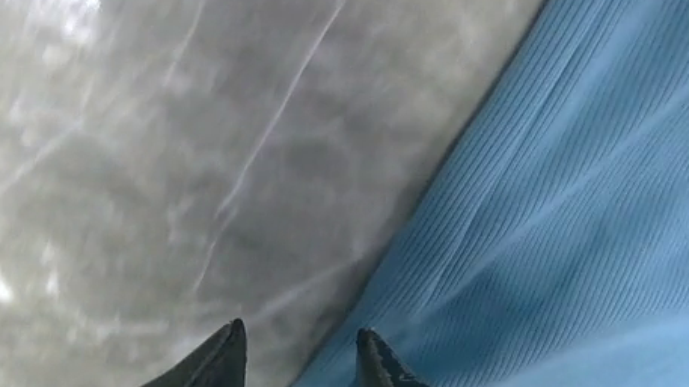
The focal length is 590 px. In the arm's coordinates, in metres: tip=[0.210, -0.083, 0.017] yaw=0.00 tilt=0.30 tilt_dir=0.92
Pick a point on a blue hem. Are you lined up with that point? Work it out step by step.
Blue hem: at (627, 207)
Spot straight below the gripper: (293, 308)
Error right in the picture: about 0.091 m
Error up in the picture: about 0.024 m
Picture right, in the arm's axes = (cos(yaw), sin(yaw)) = (cos(0.00), sin(0.00)) = (1.000, 0.000)
Picture up, in the arm's axes = (-sin(yaw), cos(yaw)) = (0.000, 1.000)
Move = error right * picture right + error up * picture up = 0.091 * (1.000, 0.000) + 0.024 * (0.000, 1.000) = (0.091, 0.024) m
Target = tip + move = (0.210, -0.083) + (0.091, 0.024) = (0.301, -0.059) m
Distance to move = sqrt(0.091^2 + 0.024^2) = 0.094 m
Lined up (within 0.02 m)? 0.094 >= 0.02, so no
